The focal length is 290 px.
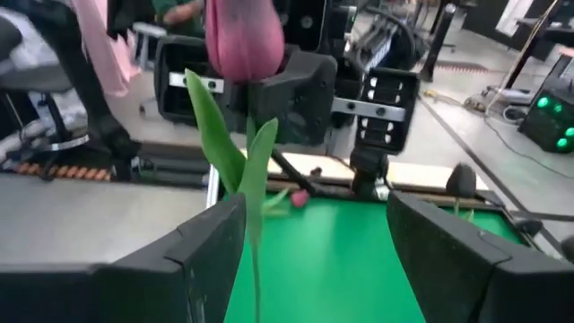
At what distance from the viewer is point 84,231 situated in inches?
62.53

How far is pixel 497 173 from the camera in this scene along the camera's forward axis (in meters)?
2.47

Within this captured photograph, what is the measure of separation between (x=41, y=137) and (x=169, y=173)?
199.3 centimetres

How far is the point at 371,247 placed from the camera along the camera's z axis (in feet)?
2.08

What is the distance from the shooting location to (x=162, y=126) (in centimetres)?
258.1

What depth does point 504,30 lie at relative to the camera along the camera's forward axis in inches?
200.19

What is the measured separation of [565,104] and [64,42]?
380.4 centimetres

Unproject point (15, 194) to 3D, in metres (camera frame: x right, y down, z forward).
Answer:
(-1.667, 0.213, 1.771)

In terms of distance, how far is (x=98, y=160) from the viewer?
6.903ft

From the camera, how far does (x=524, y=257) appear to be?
6.3 centimetres

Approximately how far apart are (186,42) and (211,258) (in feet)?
0.57

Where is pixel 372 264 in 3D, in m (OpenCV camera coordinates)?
(0.179, 0.216, 0.598)

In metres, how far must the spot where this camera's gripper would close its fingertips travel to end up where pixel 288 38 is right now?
0.15

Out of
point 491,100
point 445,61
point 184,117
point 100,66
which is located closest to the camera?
point 184,117

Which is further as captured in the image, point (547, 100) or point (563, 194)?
point (547, 100)

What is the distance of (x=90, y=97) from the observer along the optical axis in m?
0.59

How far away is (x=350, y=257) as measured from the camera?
60.8 cm

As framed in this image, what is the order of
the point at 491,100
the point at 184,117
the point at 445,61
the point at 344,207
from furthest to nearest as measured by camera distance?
the point at 445,61, the point at 491,100, the point at 344,207, the point at 184,117

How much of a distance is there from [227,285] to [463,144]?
3.28m

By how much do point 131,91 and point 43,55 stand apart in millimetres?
950

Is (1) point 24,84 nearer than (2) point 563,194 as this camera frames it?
Yes

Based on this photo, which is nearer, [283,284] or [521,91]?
[283,284]

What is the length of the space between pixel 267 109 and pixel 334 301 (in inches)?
18.93

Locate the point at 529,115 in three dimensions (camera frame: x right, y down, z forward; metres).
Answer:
(2.617, -0.478, 3.086)

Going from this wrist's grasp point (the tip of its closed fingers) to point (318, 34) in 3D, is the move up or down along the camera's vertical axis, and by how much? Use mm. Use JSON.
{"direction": "up", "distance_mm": 110}

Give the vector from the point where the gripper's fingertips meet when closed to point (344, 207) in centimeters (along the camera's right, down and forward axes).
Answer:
(13.7, 10.2, 62.0)

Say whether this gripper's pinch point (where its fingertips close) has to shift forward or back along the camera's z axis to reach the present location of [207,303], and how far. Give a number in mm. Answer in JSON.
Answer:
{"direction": "back", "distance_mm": 34}
